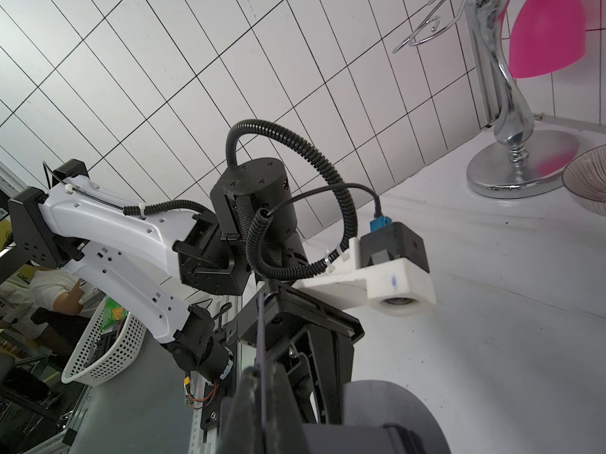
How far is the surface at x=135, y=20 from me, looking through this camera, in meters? 0.470 meters
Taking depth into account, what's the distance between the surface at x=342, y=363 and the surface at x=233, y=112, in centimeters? 53.9 centimeters
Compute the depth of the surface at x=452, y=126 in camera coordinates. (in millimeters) 725 millimeters
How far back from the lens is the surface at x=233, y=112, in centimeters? 58.4 centimeters
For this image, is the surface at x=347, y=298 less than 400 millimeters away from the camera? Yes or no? Yes
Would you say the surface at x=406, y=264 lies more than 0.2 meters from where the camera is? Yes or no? No
